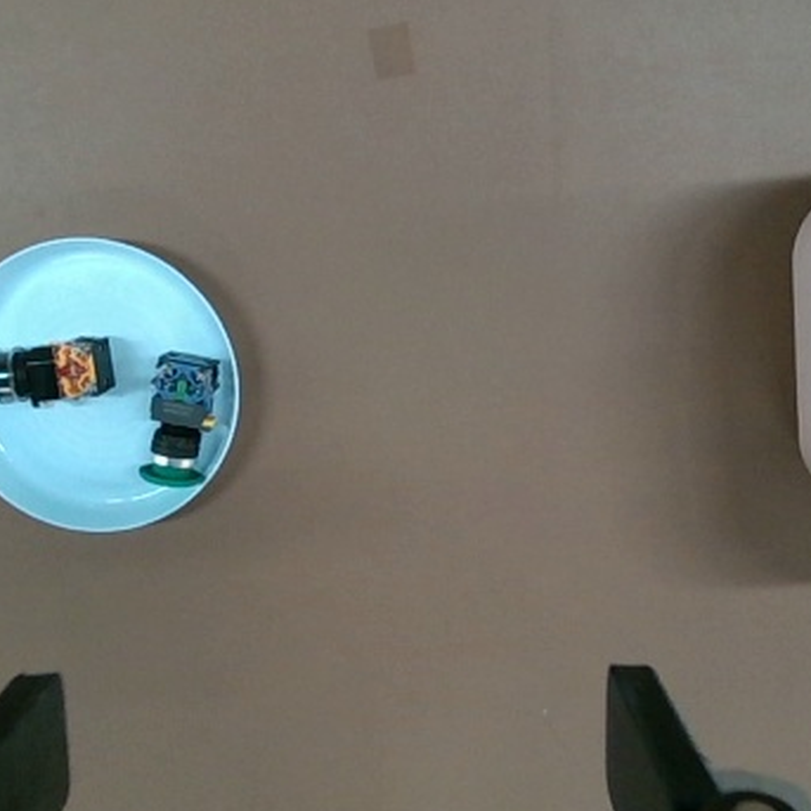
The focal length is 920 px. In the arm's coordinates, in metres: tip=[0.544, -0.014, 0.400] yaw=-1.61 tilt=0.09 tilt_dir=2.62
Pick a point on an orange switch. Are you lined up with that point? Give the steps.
Orange switch: at (48, 370)
Spot straight below the gripper: (411, 328)
Offset right in the image ≈ -0.216 m
Offset up in the image ≈ -0.015 m
Image right, in the arm's axes = (cos(yaw), sin(yaw)) = (cos(-1.61), sin(-1.61)) = (-0.039, -0.999)
Image up, in the arm's axes = (-sin(yaw), cos(yaw)) = (0.999, -0.039)
Move = offset right × image right + offset up × image up = -0.216 × (-0.039, -0.999) + (-0.015) × (0.999, -0.039) = (-0.007, 0.216) m
Goal = tip + move = (0.544, -0.014) + (-0.007, 0.216) = (0.537, 0.202) m
Length of the move = √((-0.007)² + 0.216²) = 0.216 m
Lined up (within 0.02 m)? 0.216 ≥ 0.02, so no
